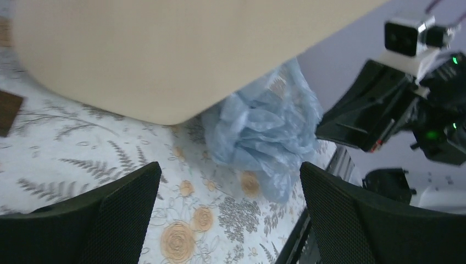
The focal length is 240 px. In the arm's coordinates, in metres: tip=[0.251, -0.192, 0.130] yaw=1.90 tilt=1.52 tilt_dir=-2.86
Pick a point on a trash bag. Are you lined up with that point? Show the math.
Trash bag: pixel (259, 125)
Spot straight below the gripper: (137, 207)
Offset right in the image ≈ 0.067 m
Offset up in the image ≈ 0.083 m
Image right, in the arm's axes = (cos(yaw), sin(yaw)) = (cos(1.90), sin(1.90)) = (-0.323, 0.946)
Image up, in the arm's axes = (-sin(yaw), cos(yaw)) = (-0.946, -0.323)
Move = offset right · image right + offset up · image up = 0.067 · (-0.323, 0.946) + 0.083 · (-0.946, -0.323) = (-0.100, 0.037) m
Goal = tip + move = (0.251, -0.192) + (-0.100, 0.037) = (0.151, -0.155) m
Distance to move = √((-0.100)² + 0.037²) = 0.107 m
Lined up (within 0.02 m)? 0.107 ≥ 0.02, so no
